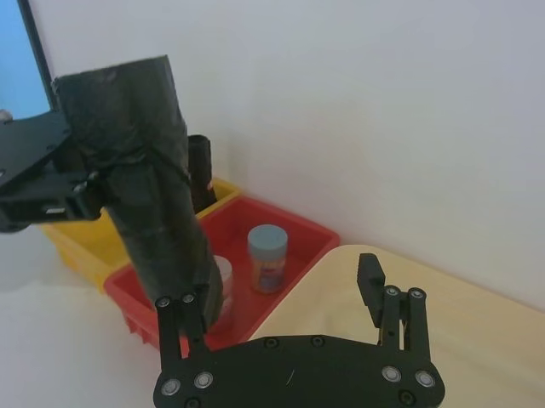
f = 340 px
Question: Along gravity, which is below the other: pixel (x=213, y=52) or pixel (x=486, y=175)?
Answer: Pixel (x=486, y=175)

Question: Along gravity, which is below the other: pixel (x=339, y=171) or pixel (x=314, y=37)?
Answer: Pixel (x=339, y=171)

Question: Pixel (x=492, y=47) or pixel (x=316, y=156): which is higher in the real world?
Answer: Pixel (x=492, y=47)

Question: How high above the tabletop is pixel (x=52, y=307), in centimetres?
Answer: 0 centimetres

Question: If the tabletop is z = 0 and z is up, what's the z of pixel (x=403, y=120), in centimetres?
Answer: 22 centimetres

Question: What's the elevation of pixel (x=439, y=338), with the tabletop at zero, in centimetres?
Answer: 0 centimetres

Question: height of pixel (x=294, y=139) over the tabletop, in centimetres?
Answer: 16 centimetres

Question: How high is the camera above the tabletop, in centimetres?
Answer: 35 centimetres

